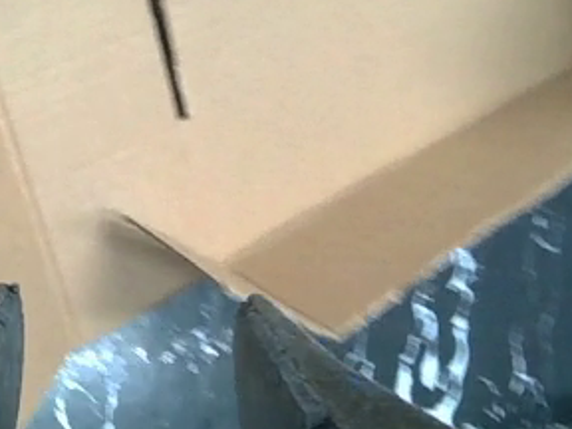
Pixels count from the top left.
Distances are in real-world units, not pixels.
range the spot at pixel (199, 368) to the spot at pixel (0, 211) = 111 mm
farther item, the spot at pixel (473, 2) vs the spot at pixel (199, 368) = the spot at pixel (473, 2)
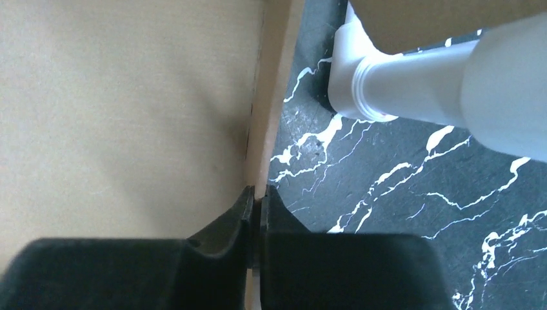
range the spot at pixel (419, 138) to the spot at pixel (206, 231) = 167 mm
farther item, the spot at pixel (522, 241) vs the spot at pixel (206, 231) = the spot at pixel (522, 241)
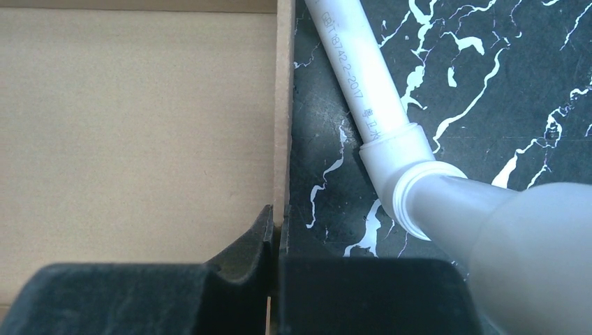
range the spot at pixel (242, 211) to the spot at pixel (152, 39) = 113 mm
